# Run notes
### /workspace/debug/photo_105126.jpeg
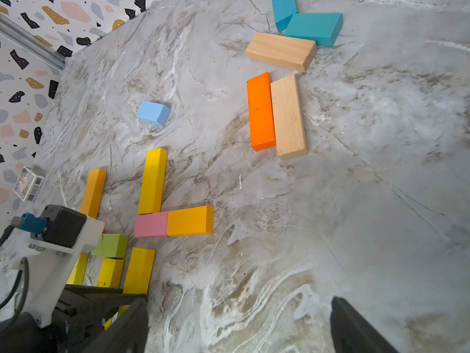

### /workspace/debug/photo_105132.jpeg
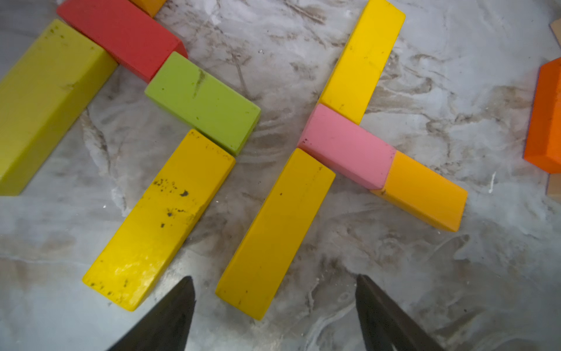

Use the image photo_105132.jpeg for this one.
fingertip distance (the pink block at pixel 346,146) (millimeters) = 86
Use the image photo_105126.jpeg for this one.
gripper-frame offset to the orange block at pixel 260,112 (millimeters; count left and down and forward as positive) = (-21, -39, 207)
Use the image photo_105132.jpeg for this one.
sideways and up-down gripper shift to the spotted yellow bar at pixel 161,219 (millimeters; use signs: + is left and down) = (62, -21)
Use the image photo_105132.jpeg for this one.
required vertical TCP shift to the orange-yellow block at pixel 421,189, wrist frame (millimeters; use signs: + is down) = -21
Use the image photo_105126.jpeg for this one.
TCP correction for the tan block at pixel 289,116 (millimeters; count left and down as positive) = (-51, -38)
